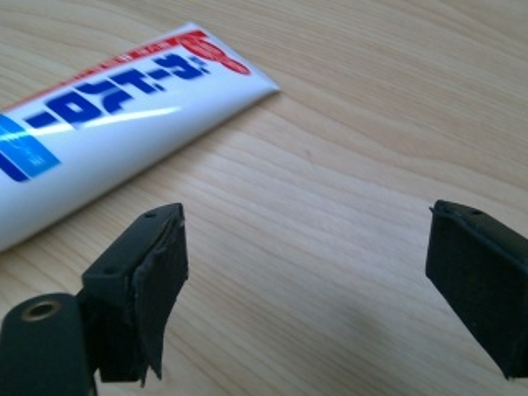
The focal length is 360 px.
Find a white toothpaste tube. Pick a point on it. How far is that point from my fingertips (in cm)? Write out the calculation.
Where the fingertips would meet: at (305, 218), depth ≈ 11.2 cm
White toothpaste tube: at (35, 160), depth ≈ 12.1 cm
Forward = object depth − fingertip depth = 12.1 − 11.2 = 0.9 cm
Right of the fingertips ≈ -9.1 cm
Down from the fingertips ≈ -1.9 cm
Straight-line distance = √(forward² + right² + down²) = √(0.9² + (-9.1)² + (-1.9)²) = 9.3 cm
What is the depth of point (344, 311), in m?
0.131
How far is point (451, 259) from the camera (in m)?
0.087
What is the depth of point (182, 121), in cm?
14.5
